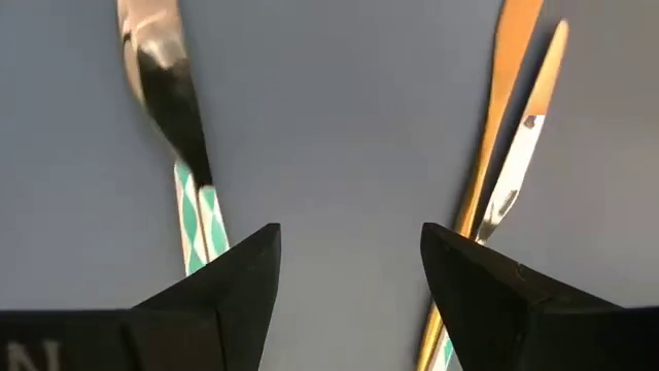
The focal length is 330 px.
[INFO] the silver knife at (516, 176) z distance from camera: 16.2 centimeters.
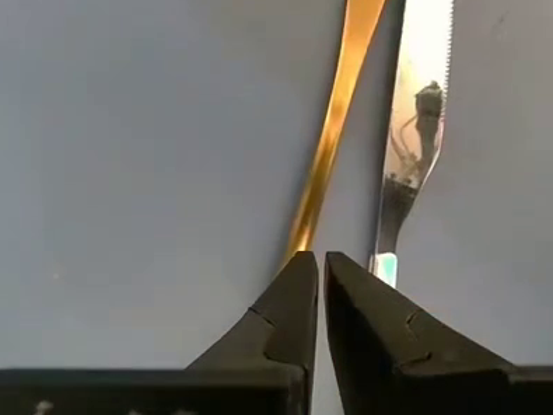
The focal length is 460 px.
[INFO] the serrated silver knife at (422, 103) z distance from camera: 13.0 centimeters.
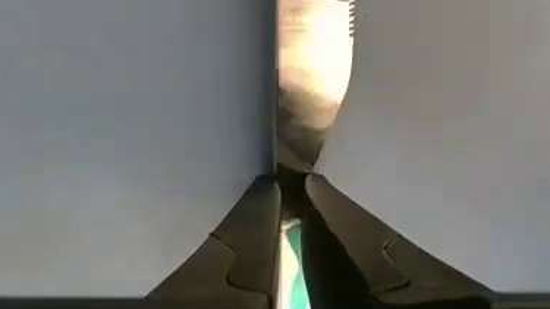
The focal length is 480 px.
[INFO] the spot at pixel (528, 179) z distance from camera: 12.2 centimeters.
